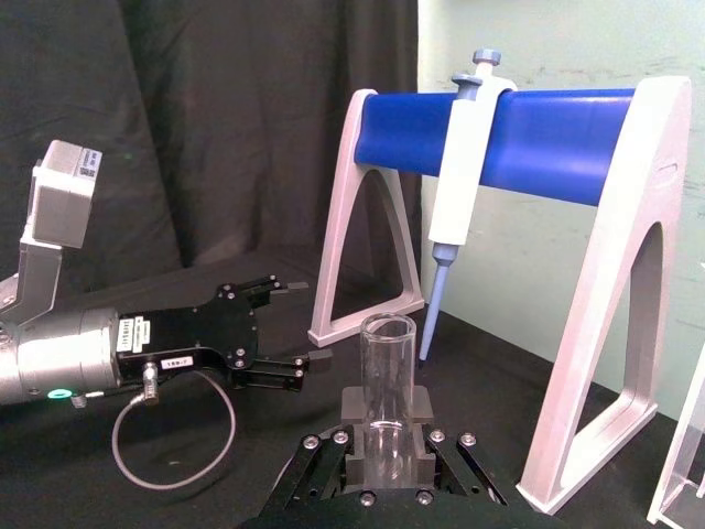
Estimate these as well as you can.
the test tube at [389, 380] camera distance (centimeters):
14.0
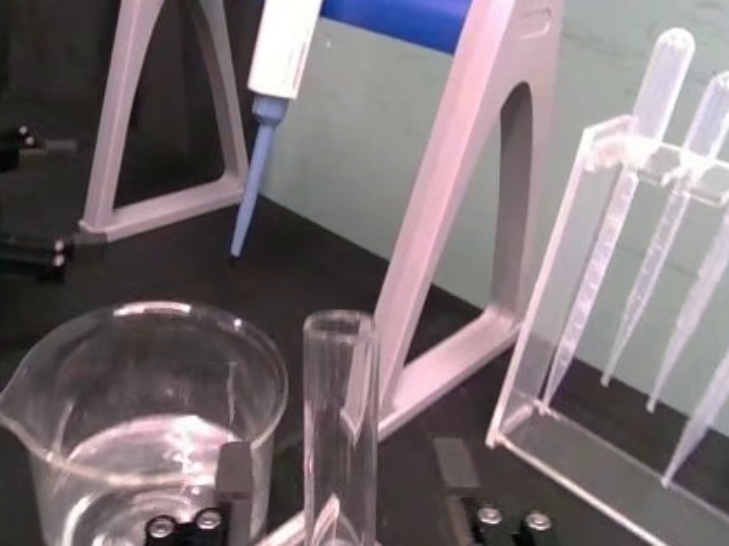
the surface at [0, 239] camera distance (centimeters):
33.4
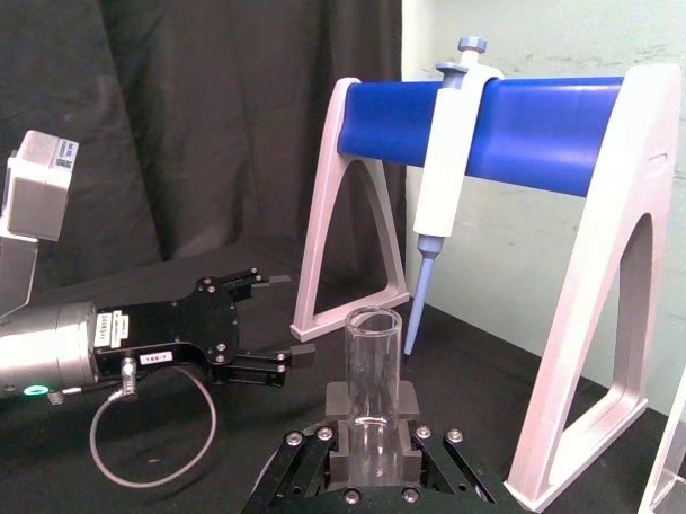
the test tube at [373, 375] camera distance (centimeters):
14.0
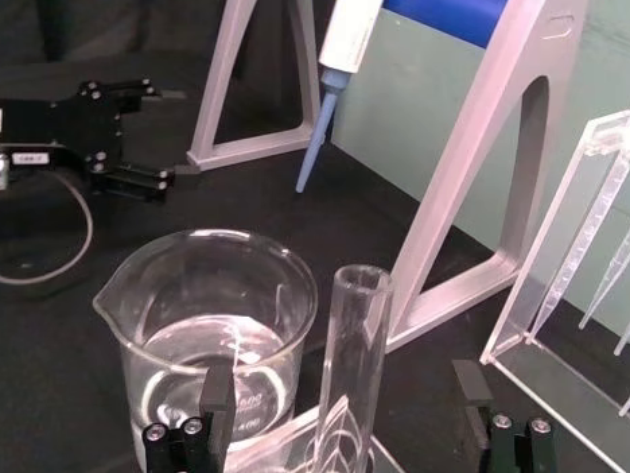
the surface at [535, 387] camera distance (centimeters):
36.8
